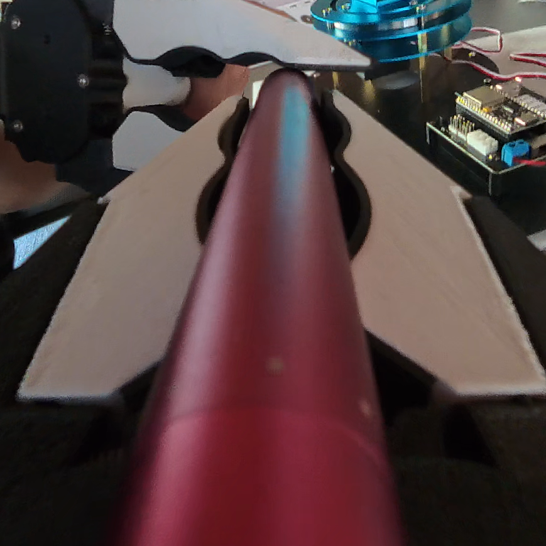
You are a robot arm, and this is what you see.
Which one is more distant from the lens: the spot at (148, 413) or the circuit board located at (526, 129)? circuit board located at (526, 129)
How far does the camera sit from the red screwdriver located at (259, 396) in cm? Leave out the unit. 4.4
Tell me the distance from the viewpoint to the spot at (98, 155). In cm, please. Leave out the unit. 20.5
Of the spot at (192, 185) and the spot at (507, 79), which has the smaller depth? spot at (192, 185)
Please determine how far apart the spot at (507, 79) and the circuit board located at (526, 129) are. In cm, please. Leave out the unit. 11.1
Along the viewing direction, how far away is the spot at (133, 3) in cm? Leave out the unit. 17.2
Estimate how far from the lens the spot at (267, 505) is. In cm, please. Leave out the unit. 4.1
Quick check: how far is the spot at (98, 155) from the red screwdriver located at (259, 396) in cm? Leave out the unit. 18.5
